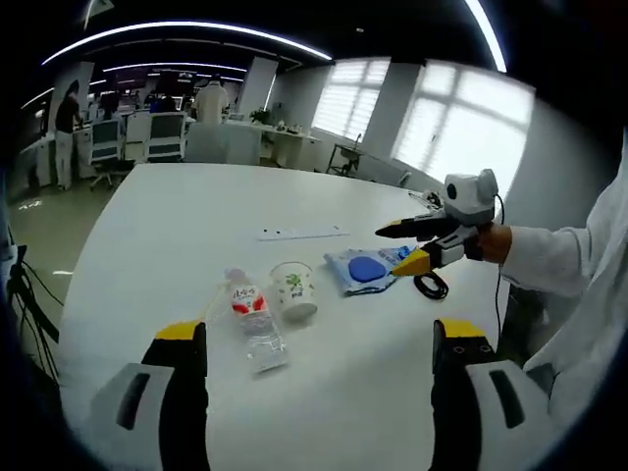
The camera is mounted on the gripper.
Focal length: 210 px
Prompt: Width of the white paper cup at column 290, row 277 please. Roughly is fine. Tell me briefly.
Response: Around 0.06 metres, I'd say.

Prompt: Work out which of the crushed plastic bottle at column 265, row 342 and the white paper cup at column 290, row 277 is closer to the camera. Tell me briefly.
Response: The crushed plastic bottle, I think.

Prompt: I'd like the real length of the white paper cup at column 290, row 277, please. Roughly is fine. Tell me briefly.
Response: Roughly 0.10 metres at its longest.

